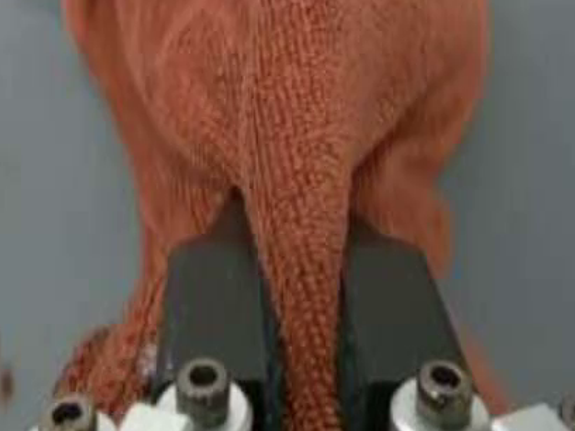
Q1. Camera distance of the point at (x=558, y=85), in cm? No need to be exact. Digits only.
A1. 19

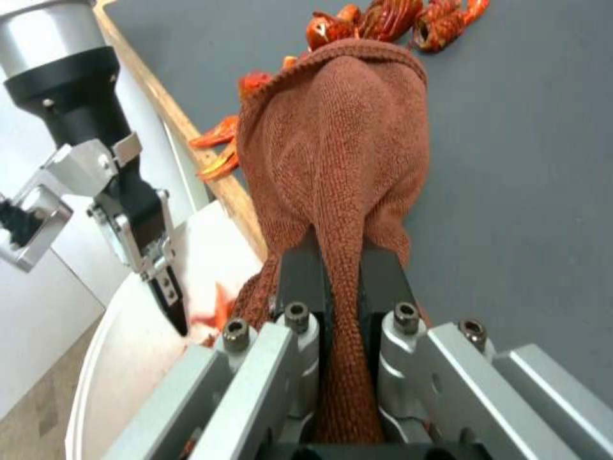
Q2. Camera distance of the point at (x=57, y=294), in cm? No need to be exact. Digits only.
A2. 86

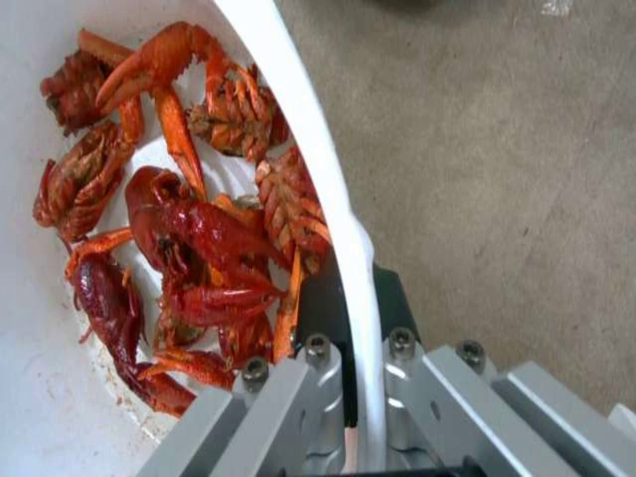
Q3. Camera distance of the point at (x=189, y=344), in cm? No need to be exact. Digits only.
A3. 18

